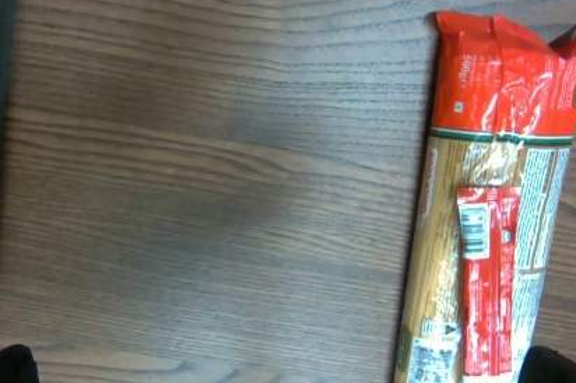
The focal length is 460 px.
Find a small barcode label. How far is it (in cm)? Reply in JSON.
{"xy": [474, 211], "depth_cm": 25.7}
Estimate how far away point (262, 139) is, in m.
0.286
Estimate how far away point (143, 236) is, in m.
0.303
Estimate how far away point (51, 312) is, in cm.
31.7
